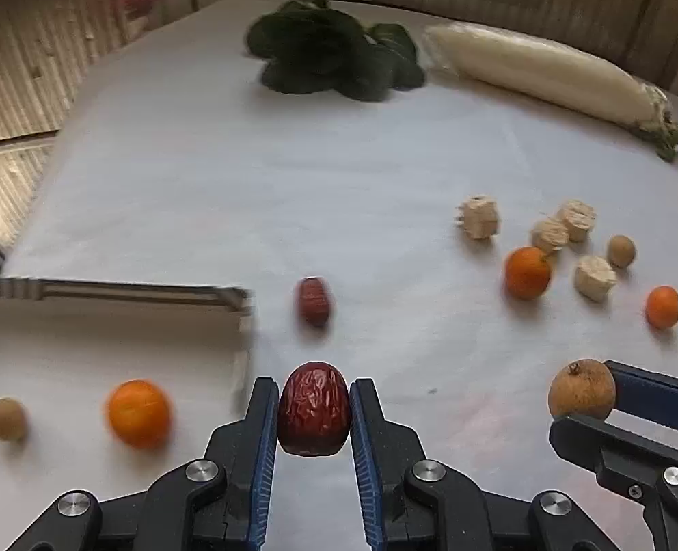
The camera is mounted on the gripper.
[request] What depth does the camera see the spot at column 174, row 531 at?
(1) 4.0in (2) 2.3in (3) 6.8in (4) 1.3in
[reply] 2
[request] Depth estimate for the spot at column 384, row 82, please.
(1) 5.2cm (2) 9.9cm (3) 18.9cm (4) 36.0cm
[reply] 4
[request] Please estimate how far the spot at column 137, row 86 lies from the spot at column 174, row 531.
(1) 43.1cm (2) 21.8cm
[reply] 1
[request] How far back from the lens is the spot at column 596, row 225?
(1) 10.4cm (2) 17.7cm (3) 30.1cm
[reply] 3
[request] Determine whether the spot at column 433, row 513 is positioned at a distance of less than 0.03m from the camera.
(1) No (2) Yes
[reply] 1
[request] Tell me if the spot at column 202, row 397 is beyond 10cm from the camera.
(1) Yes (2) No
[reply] 1
